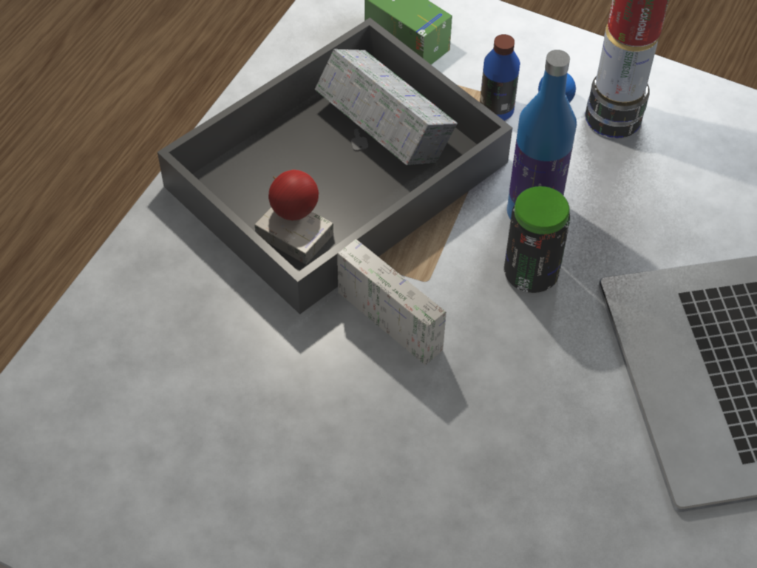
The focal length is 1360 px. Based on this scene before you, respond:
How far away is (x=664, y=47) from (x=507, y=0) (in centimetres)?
38.1

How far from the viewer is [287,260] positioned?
186.7 centimetres

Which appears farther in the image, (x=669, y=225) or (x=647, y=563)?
(x=669, y=225)

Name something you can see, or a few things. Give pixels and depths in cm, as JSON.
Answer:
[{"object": "jar", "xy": [537, 239], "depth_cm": 174.1}, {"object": "can", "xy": [624, 69], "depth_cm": 189.8}]

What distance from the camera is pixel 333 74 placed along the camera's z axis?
6.478ft

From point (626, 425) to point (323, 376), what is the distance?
39.3cm

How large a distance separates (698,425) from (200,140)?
78.6 cm

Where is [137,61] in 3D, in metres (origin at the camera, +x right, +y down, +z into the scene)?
(-0.543, -0.502, 3.053)

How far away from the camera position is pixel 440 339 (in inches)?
69.18

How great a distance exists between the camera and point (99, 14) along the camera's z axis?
10.299 ft

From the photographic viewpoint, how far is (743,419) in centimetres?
171.5

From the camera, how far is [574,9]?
3.162 m

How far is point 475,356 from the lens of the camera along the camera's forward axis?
178.2cm

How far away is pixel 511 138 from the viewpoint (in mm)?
1937

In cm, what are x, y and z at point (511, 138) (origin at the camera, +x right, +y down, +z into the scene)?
(19.7, -21.5, 200.6)

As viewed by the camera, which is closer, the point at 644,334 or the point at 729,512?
the point at 729,512

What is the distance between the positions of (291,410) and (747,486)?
57.4 centimetres

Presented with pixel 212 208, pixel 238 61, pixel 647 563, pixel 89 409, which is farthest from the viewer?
pixel 238 61
